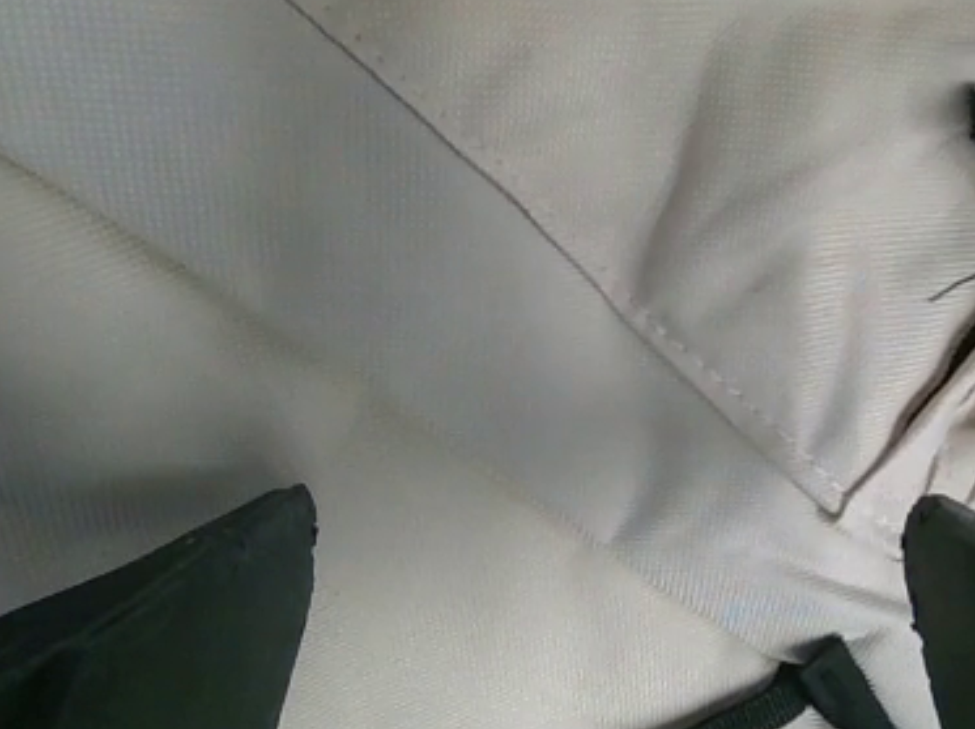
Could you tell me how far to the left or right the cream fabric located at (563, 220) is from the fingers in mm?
Left 6 mm.
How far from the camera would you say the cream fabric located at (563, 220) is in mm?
Around 148 mm.
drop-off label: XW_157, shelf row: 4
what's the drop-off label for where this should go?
XW_157
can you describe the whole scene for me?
pale, off-white fabric fills almost the whole view, with seams running diagonally across it and a stitched flap edge on the right. a black strap shows near the bottom right. two dark gripper fingers poke in from the lower corners.
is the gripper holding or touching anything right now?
it doesn't look like it's gripping anything; the fingers are open over the pale fabric.
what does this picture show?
it's a close-up of pale, off-white woven fabric with seams and stitching, with dark gripper fingers at the bottom corners.
